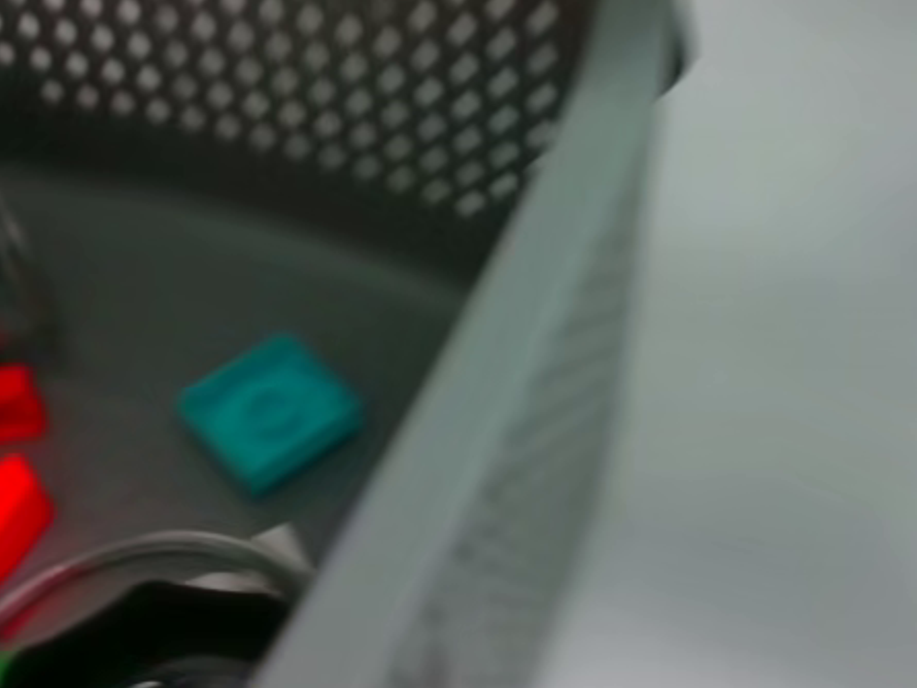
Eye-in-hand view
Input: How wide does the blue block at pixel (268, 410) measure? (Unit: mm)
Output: That'd be about 34 mm.
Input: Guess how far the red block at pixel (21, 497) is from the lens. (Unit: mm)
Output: 286 mm, roughly.
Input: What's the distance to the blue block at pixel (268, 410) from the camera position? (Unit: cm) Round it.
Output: That's 31 cm.
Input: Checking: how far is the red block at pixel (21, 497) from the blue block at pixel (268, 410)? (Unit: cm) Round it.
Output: Around 6 cm, point to point.
